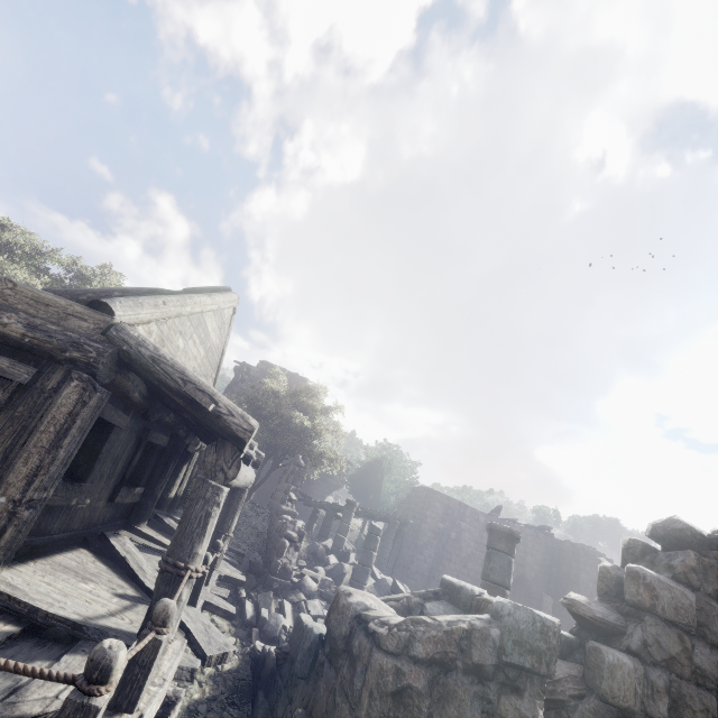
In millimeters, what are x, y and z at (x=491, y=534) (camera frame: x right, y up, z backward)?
(2445, -3229, -6602)

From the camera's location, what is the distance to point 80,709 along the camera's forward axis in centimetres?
193

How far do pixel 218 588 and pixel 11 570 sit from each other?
11.9 ft

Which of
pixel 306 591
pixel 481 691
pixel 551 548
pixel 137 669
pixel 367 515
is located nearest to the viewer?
pixel 481 691

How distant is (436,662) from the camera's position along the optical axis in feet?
8.46

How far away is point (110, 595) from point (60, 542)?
1.40 m

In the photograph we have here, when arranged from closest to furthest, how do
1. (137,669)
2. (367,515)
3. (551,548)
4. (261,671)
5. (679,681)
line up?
(137,669) → (679,681) → (261,671) → (367,515) → (551,548)

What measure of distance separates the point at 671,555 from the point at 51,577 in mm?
7443

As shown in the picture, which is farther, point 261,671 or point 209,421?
point 261,671

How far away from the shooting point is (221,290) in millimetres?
9836

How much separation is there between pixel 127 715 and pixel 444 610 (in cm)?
270

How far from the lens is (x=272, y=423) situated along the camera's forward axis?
1942 cm

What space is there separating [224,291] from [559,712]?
9.98 m

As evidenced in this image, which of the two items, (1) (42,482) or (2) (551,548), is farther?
(2) (551,548)

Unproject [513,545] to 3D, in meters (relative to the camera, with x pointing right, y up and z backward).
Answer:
(2.77, -3.35, -6.44)

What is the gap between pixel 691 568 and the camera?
392 centimetres

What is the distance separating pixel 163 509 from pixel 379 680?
11.4 m

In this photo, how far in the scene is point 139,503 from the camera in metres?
8.12

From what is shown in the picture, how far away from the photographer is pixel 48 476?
4.14 m

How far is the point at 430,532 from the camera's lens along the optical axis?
22.5 meters

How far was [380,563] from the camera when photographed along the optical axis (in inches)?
736

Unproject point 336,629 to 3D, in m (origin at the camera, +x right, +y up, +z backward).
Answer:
(-0.21, -2.49, -3.30)
